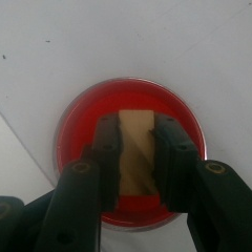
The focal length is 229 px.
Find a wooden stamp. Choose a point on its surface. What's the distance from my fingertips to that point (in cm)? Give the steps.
Where the fingertips would meet: at (135, 139), depth ~ 11.2 cm
Wooden stamp: at (137, 151), depth ~ 9.4 cm
Ahead = object depth - fingertip depth = 9.4 - 11.2 = -1.8 cm
Right of the fingertips ~ -0.1 cm
Down from the fingertips ~ 0.4 cm
Total distance = sqrt(ahead**2 + right**2 + down**2) = sqrt((-1.8)**2 + (-0.1)**2 + 0.4**2) = 1.8 cm
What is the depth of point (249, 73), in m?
0.15
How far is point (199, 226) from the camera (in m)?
0.07
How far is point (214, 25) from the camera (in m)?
0.16
